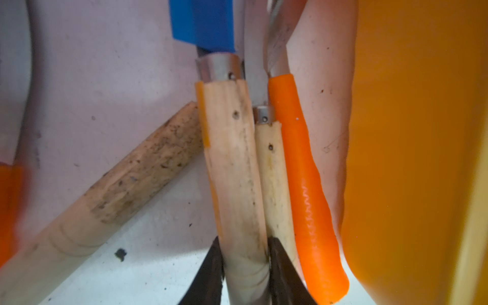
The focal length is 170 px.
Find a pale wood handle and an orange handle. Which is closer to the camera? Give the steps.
Pale wood handle: pixel (43, 264), depth ≈ 7.6 cm
Orange handle: pixel (317, 246), depth ≈ 10.6 cm
Compare the depths: 7.6 < 10.6
Closer to the camera: pale wood handle
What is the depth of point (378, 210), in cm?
9.3
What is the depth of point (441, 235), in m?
0.063
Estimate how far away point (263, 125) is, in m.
0.083
